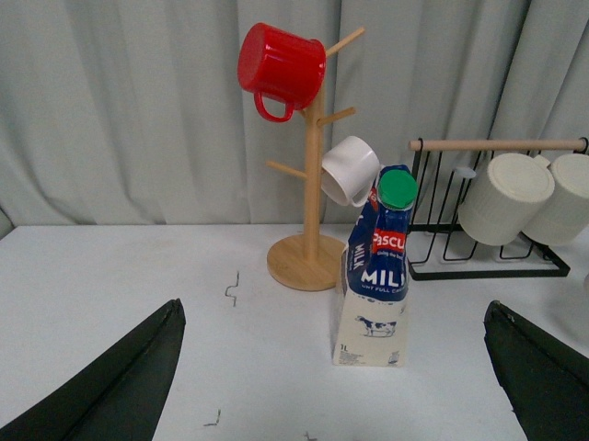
Please say distance from gripper finger tip until the cup at (281,64).
~0.310 meters
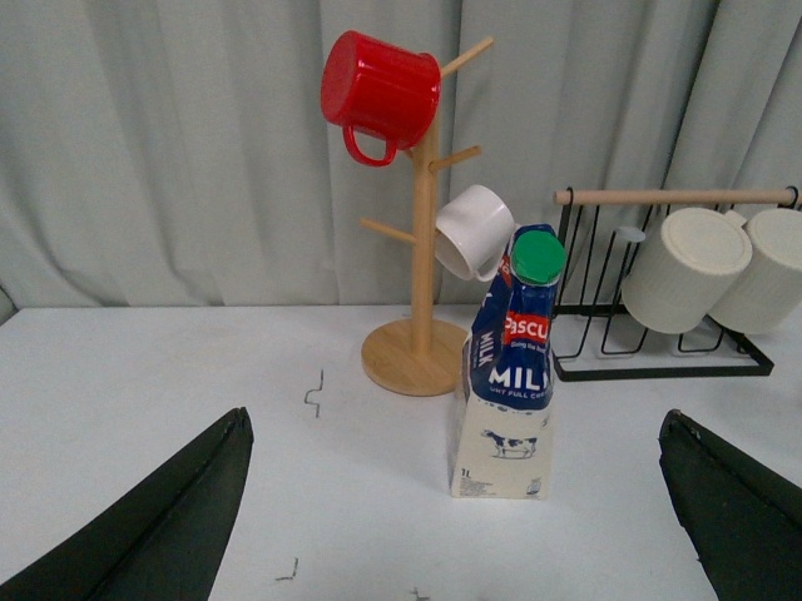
Please say distance from gripper finger tip until the cup at (474,226).
~0.373 meters
